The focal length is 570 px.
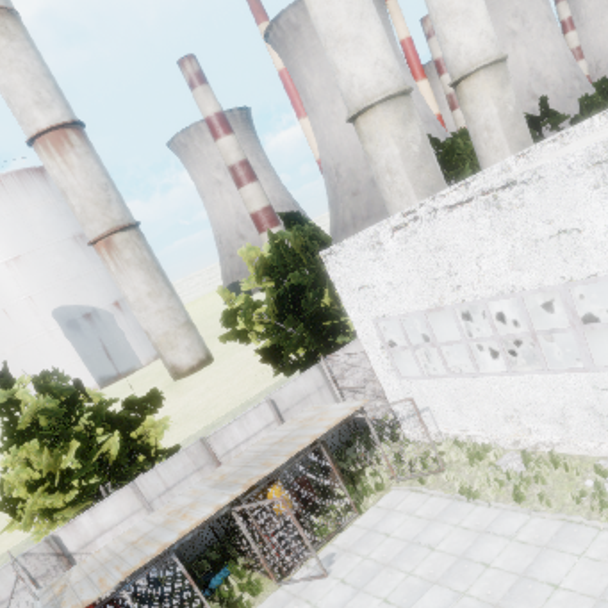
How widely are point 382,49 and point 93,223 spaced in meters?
48.8

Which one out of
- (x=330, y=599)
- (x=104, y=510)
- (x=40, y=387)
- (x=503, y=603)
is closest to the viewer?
(x=503, y=603)

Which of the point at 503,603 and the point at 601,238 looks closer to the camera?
the point at 503,603

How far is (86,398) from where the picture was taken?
2304cm

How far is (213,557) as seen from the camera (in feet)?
66.7

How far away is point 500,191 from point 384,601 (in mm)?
10577

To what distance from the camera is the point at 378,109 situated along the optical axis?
2468cm

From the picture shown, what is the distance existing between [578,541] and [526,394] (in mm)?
4959

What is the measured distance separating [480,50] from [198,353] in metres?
48.9

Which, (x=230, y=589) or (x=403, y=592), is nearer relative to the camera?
(x=403, y=592)

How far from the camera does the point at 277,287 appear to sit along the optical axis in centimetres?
2863

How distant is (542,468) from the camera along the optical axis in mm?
15080

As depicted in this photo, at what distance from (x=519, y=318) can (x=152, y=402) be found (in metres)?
14.8

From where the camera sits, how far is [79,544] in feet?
63.1

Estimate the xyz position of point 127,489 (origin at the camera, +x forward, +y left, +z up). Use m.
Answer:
(20.21, 6.03, -6.53)

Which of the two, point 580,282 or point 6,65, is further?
point 6,65

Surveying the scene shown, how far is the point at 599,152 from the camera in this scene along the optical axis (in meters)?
11.6

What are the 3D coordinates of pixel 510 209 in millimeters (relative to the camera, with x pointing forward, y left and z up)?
(13912, -5088, 2268)

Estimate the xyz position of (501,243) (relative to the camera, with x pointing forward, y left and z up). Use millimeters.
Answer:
(14517, -5111, 1523)

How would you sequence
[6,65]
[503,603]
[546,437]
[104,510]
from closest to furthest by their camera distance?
1. [503,603]
2. [546,437]
3. [104,510]
4. [6,65]

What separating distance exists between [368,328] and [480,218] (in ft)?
23.5

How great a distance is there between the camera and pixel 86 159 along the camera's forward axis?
66624 mm

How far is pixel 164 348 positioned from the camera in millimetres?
68123
